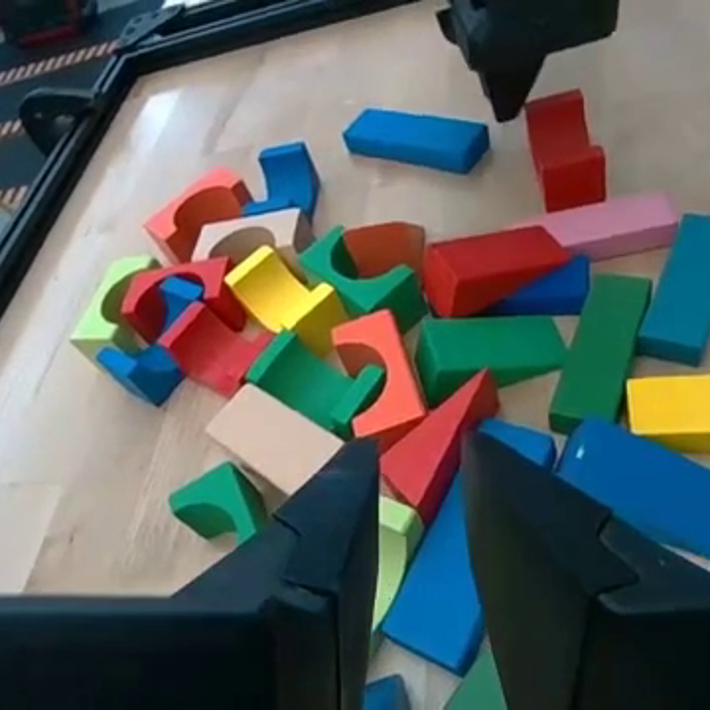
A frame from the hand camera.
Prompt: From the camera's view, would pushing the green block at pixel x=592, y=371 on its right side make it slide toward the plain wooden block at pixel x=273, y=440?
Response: Yes

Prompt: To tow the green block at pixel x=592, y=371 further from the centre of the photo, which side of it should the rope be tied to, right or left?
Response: Right

